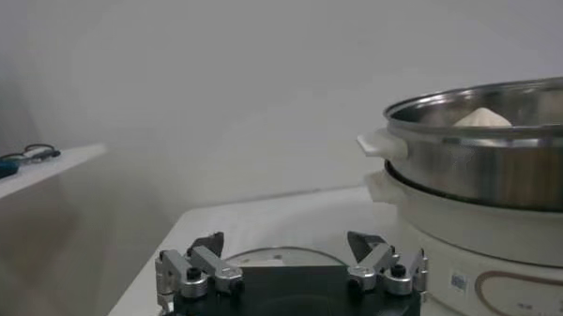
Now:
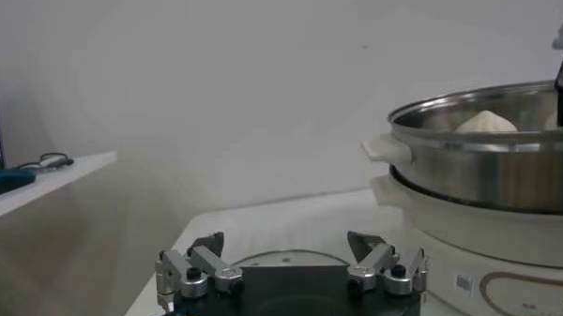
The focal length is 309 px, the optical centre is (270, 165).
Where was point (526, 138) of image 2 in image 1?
[525, 133]
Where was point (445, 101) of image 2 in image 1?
[442, 98]
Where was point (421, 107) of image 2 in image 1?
[418, 103]
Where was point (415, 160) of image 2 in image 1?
[411, 156]
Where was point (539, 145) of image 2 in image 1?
[537, 141]
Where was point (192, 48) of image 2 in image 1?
[185, 39]
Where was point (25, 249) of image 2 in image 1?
[10, 244]
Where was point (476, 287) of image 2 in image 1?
[471, 286]
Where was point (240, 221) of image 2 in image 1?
[232, 217]
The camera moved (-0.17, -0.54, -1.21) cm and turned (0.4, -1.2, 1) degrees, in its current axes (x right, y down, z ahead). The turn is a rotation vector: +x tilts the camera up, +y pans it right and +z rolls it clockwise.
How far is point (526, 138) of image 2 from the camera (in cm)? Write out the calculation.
In image 1: (525, 133)
Lens distortion: small
With the camera's turn undone = (525, 133) rotated by (-0.4, 1.2, -1) degrees = (535, 130)
Disparity in x = 535 - 526 = 9 px, too small to triangulate
Depth by eye ~ 24.6 cm
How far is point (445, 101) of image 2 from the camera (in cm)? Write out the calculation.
In image 1: (442, 98)
Lens distortion: small
With the camera's turn undone = (442, 98) rotated by (-0.4, 1.2, -1) degrees = (449, 96)
Disparity in y = 96 - 101 = -5 px, too small to triangulate
Depth by eye ~ 46.0 cm
